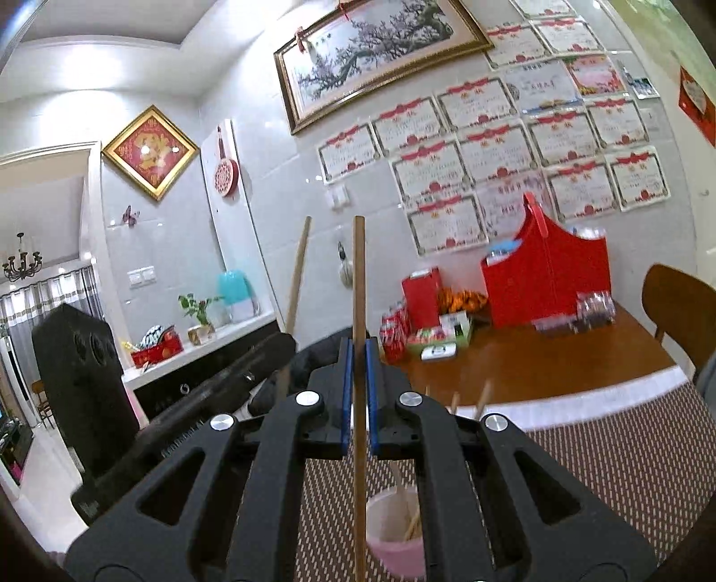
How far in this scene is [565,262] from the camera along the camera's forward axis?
24.12 inches

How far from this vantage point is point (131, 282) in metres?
1.05

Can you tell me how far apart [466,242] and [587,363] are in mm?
618

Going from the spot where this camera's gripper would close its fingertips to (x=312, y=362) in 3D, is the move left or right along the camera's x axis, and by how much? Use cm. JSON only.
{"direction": "left", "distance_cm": 14.2}

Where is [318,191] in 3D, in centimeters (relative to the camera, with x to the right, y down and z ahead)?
(-18.3, -37.9, 119.1)

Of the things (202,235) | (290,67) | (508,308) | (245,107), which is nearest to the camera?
(508,308)

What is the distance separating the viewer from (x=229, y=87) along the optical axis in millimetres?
1326

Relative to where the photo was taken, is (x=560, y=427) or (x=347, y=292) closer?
(x=560, y=427)

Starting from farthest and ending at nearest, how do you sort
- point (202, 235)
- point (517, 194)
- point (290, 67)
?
point (202, 235) > point (290, 67) > point (517, 194)

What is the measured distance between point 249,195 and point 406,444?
1562 millimetres

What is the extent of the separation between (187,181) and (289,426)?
1845mm

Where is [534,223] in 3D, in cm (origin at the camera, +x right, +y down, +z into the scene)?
(47.4, -14.3, 63.1)

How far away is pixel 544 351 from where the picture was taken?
536 mm

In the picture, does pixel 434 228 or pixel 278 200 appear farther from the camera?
pixel 278 200

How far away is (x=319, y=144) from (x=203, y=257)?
95.6 cm

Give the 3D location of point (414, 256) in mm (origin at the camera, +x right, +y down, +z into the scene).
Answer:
(211, -78, 1051)

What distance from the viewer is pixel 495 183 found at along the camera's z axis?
0.84 meters

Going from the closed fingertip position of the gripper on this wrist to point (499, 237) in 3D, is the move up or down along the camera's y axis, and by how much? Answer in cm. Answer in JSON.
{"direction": "up", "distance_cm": 17.2}

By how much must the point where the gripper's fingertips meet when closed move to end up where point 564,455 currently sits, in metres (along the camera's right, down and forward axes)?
(0.291, 0.218, 0.118)

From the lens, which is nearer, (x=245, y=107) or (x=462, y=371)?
(x=462, y=371)

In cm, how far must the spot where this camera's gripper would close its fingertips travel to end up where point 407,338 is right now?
77.0

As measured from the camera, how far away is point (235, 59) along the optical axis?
1.26 meters

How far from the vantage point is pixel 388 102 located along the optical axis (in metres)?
0.94

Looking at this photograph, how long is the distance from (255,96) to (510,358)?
1.68 m

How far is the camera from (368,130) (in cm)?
101.2

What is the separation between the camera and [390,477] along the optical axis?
0.35 m

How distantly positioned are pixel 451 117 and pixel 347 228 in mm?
627
